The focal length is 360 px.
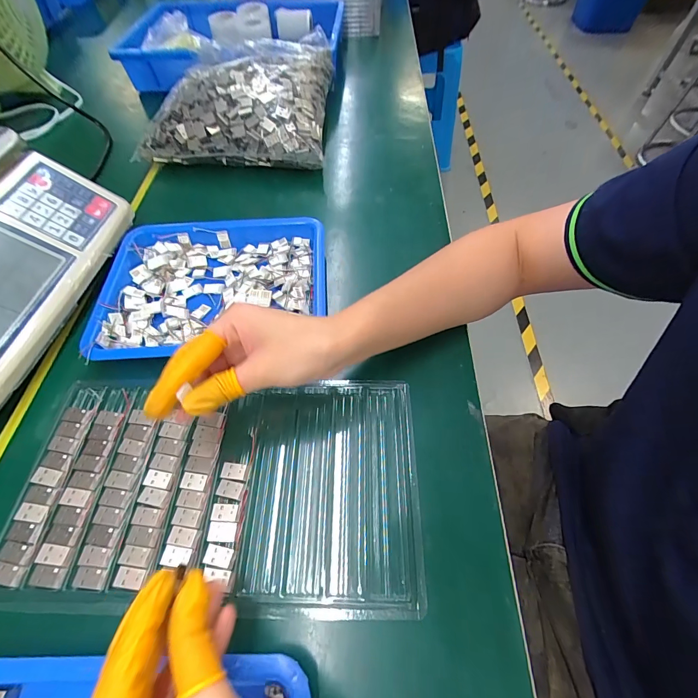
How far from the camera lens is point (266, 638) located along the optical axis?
0.732 ft

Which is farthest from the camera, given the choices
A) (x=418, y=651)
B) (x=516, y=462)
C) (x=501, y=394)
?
(x=501, y=394)

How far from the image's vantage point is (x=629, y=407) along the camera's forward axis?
0.990 feet

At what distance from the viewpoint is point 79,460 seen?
0.276 meters

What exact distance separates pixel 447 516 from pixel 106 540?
0.786ft

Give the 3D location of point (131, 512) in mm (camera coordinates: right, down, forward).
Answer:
(-155, 117, 257)

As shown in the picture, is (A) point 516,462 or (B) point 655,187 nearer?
(B) point 655,187

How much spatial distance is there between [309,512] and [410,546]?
0.076 metres

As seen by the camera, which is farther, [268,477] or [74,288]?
[74,288]

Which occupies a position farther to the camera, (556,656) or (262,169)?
(262,169)

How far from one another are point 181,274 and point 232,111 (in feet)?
0.753

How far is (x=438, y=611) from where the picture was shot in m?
0.234

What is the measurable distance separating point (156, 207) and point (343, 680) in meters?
0.583

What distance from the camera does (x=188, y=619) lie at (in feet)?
0.538

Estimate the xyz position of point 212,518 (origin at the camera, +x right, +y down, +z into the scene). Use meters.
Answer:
(-0.096, 0.119, 0.251)

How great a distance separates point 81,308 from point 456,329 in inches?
14.40

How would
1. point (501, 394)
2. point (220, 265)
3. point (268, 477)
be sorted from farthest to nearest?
point (501, 394)
point (220, 265)
point (268, 477)

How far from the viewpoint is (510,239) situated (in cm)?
32.9

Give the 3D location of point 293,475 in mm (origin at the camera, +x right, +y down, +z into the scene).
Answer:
(-43, 97, 277)

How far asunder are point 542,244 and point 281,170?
1.131 feet

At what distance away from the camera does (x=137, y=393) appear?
0.307 meters

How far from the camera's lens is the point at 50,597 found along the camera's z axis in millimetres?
231

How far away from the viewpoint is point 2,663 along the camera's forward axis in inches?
7.82
